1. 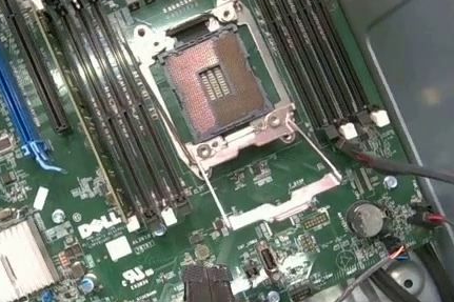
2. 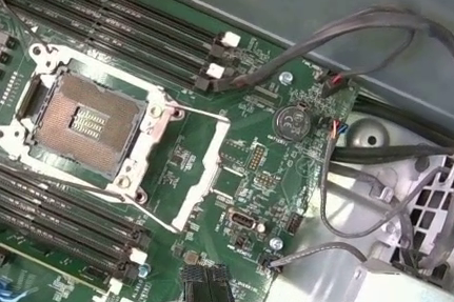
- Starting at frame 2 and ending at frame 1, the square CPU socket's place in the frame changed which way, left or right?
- Right
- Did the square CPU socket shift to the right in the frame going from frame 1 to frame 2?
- No
